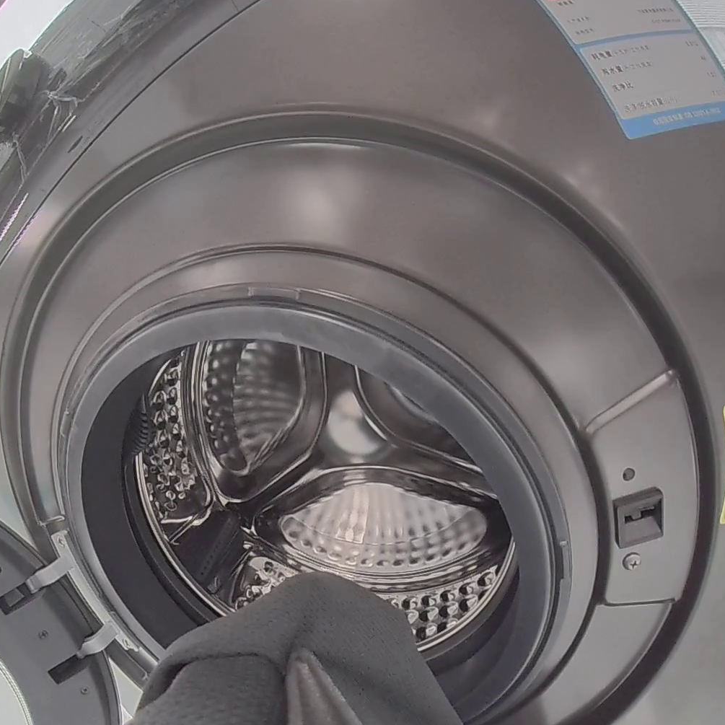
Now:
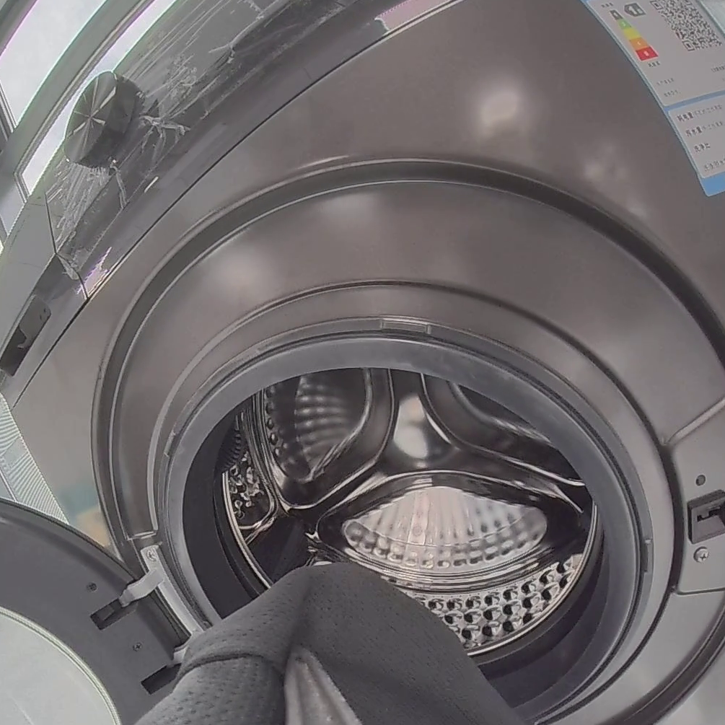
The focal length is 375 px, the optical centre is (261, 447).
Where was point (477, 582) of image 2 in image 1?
[416, 583]
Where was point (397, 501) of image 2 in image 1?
[336, 496]
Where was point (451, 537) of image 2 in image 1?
[392, 536]
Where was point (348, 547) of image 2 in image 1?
[286, 543]
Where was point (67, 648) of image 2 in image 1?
out of view
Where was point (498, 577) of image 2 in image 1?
[436, 578]
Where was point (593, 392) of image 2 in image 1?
[491, 367]
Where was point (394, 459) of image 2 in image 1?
[329, 454]
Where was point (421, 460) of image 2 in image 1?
[358, 456]
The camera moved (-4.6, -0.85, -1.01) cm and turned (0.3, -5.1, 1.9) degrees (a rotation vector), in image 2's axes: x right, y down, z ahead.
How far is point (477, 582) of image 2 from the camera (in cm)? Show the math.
In image 1: (416, 583)
Lens distortion: too large to triangulate
Depth: about 45.3 cm
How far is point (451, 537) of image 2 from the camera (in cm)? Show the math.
In image 1: (392, 536)
Lens distortion: too large to triangulate
Depth: about 47.5 cm
